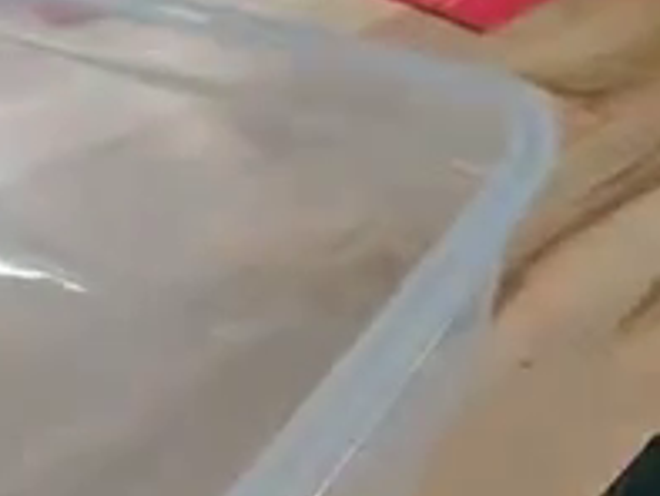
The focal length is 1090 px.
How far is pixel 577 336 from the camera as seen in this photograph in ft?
0.862

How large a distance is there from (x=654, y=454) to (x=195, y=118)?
0.279 metres

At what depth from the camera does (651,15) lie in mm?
390

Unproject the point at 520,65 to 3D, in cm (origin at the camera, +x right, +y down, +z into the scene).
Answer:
(6.6, -6.3, 37.0)

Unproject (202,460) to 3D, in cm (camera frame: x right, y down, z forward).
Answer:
(-2.6, 4.7, 24.6)

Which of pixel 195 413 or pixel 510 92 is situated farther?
pixel 510 92

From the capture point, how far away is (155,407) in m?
0.261

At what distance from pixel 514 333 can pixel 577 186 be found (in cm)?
6.6

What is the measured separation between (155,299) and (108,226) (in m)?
0.036

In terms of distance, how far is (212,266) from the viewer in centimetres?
29.9

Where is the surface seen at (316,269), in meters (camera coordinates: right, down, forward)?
(-0.002, 0.006, 0.293)

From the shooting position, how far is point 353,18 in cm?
40.4

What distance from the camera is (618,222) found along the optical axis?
29.6cm

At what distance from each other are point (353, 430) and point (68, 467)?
0.061m

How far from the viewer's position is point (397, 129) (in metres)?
0.343

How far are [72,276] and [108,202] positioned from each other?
1.26 inches

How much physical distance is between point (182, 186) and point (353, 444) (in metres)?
0.115

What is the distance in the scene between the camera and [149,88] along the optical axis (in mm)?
374

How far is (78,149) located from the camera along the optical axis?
0.348 meters
